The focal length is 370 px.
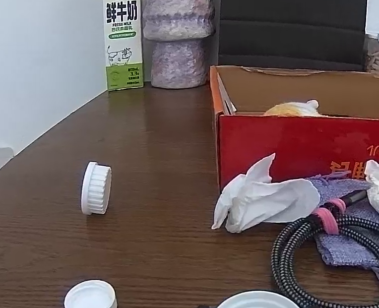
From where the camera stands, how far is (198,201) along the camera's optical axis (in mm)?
299

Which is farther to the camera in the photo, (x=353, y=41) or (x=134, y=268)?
(x=353, y=41)

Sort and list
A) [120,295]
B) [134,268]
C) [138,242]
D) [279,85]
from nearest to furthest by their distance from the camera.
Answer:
[120,295], [134,268], [138,242], [279,85]

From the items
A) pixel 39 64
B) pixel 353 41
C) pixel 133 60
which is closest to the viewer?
pixel 353 41

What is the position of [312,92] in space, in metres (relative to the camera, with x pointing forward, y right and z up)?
(0.481, 0.163, 0.088)

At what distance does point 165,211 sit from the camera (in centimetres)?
28.9

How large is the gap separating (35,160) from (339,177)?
0.33 metres

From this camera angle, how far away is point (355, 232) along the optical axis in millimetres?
218

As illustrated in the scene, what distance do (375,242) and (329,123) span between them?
0.10 meters

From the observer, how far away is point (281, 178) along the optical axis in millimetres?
284

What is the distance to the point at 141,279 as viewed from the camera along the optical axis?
217mm

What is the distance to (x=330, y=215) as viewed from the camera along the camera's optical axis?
223 millimetres

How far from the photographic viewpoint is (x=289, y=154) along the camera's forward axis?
0.900ft

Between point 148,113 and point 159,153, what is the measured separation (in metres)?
0.16

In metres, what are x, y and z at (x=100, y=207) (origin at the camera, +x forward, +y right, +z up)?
(0.275, -0.068, -0.038)

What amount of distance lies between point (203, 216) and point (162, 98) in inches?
14.98

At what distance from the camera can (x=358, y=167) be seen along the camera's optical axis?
0.907 ft

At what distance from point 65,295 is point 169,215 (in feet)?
0.34

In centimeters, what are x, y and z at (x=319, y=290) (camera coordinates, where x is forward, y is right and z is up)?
(19.4, 7.4, -7.8)

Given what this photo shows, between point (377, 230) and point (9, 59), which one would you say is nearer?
point (377, 230)

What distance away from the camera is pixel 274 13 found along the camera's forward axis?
0.60 m

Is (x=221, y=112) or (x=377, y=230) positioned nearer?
(x=377, y=230)

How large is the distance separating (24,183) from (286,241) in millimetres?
271
